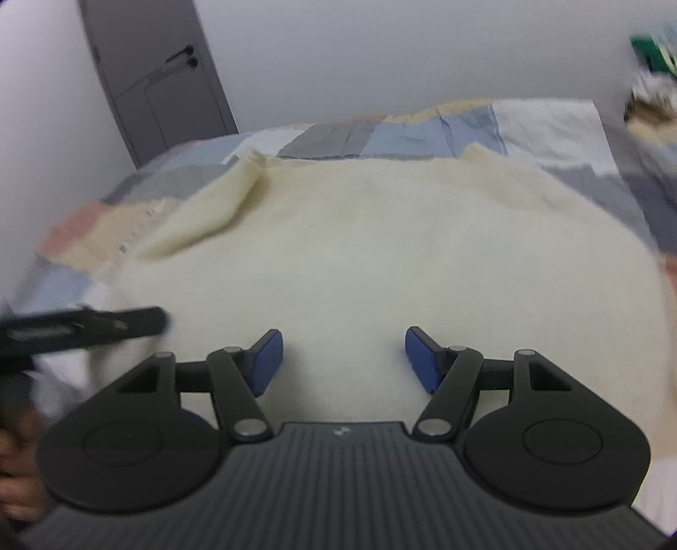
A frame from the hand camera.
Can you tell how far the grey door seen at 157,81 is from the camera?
108.5cm

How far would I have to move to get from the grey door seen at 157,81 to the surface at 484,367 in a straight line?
167.5cm

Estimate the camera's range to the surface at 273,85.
100.5cm

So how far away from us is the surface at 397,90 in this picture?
91.5cm

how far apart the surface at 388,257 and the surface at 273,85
107.9cm

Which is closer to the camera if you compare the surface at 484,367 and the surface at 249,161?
the surface at 484,367

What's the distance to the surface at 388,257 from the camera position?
23.3cm

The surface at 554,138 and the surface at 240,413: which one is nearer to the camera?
the surface at 240,413

